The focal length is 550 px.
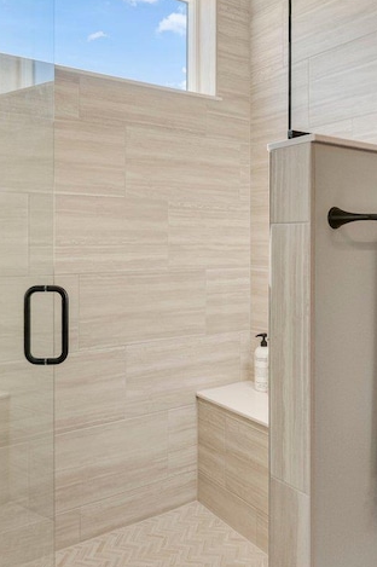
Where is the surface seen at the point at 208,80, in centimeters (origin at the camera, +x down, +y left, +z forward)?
(-96, -10, 251)

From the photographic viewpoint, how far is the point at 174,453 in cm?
249

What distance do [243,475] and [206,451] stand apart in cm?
26

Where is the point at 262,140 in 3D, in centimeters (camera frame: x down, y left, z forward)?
(-68, -35, 255)

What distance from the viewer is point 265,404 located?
2.37 meters

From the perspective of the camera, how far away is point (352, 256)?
52.0 inches

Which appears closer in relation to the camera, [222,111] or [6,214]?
[6,214]

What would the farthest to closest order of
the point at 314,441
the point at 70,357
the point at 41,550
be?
the point at 70,357 → the point at 41,550 → the point at 314,441

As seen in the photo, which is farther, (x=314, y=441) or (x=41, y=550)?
(x=41, y=550)

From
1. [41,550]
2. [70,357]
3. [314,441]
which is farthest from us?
[70,357]

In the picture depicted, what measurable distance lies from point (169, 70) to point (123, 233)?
83 cm

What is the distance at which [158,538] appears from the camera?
2301mm

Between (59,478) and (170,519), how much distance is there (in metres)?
0.54

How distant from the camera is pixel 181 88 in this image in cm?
247

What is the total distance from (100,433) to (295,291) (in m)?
1.30

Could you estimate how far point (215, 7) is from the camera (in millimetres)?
2453

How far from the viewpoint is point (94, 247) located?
7.16 ft

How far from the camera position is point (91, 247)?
217 cm

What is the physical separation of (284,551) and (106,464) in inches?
43.5

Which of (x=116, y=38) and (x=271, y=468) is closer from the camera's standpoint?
(x=271, y=468)

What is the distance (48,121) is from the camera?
158 centimetres

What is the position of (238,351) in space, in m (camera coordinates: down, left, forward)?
(0.31, -0.24, 2.67)

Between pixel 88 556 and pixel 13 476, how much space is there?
38.6 inches
